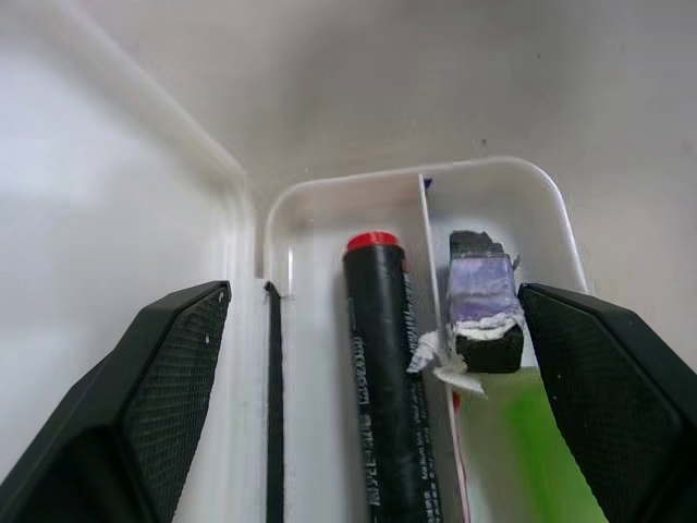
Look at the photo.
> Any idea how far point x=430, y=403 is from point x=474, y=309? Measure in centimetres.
3.1cm
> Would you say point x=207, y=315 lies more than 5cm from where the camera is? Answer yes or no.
Yes
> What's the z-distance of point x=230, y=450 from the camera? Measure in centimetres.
11.8cm
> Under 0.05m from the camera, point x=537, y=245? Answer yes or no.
No
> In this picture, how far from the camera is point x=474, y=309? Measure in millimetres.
102mm
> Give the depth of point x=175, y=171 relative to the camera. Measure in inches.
5.6in
